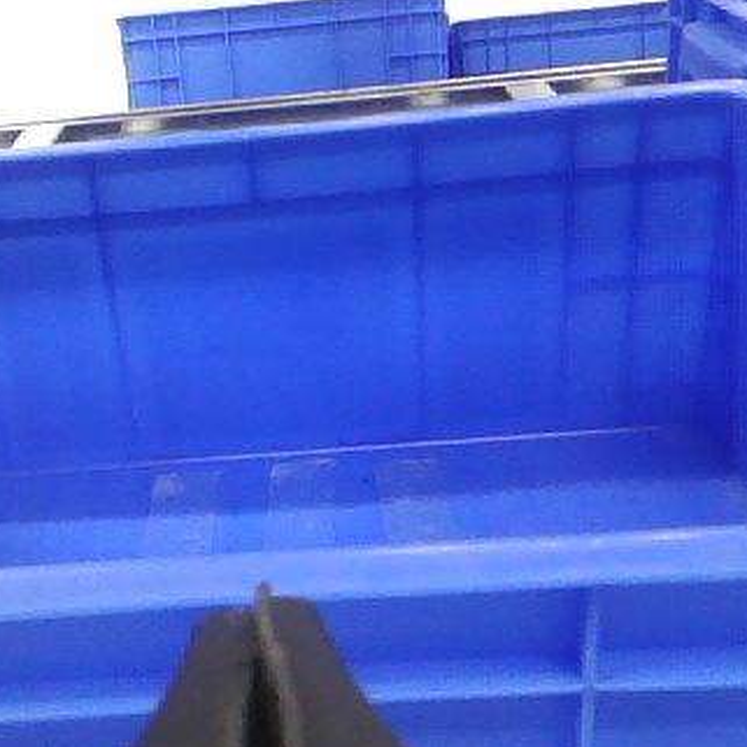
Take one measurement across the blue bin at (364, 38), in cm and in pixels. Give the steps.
True size ~ 40.4 cm
Edge pixels: (125, 64), (447, 31)
Size in the image = sqrt((447 - 125)**2 + (64 - 31)**2) = 324 px
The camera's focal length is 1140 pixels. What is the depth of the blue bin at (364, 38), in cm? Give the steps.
Distance from the camera = focal length * true size / size in the image = 1140 * 40.4 / 324 = 142.1 cm
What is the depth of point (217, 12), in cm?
141.8
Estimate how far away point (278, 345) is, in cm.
51.8
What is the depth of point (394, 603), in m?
0.21
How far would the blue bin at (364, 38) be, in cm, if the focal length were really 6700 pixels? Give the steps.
Distance from the camera = focal length * true size / size in the image = 6700 * 40.4 / 324 = 835.4 cm
